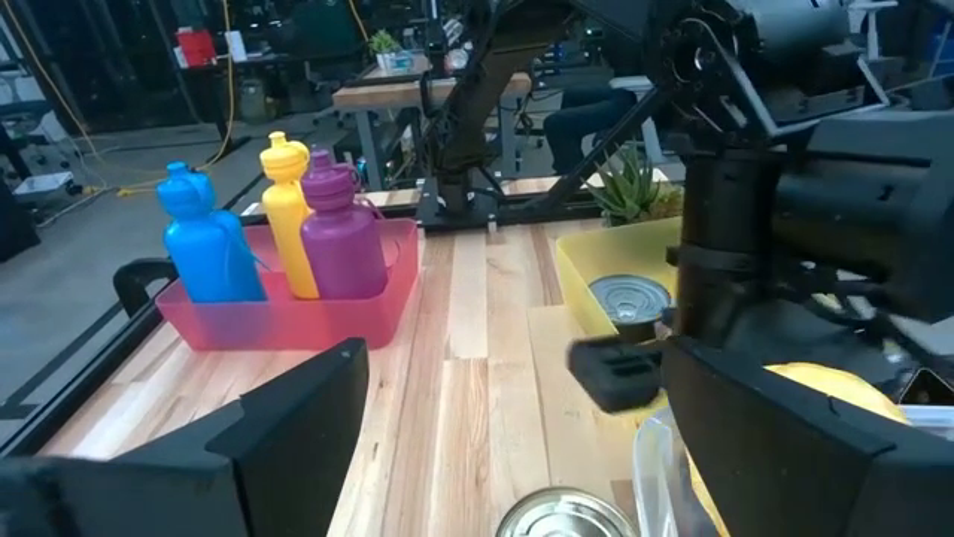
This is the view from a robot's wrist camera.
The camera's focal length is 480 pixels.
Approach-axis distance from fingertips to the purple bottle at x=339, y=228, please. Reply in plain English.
Approximately 337 mm.
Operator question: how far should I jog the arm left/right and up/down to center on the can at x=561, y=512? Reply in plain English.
Correction is 39 mm right and 182 mm down.
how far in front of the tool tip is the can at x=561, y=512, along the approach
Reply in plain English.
Looks like 129 mm.
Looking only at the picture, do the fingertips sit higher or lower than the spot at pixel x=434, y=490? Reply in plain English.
In the picture, the fingertips appear higher than the spot at pixel x=434, y=490.
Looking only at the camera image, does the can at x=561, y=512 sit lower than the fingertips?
Yes.
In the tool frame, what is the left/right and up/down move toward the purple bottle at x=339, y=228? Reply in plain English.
You'd move 142 mm left and 59 mm down.
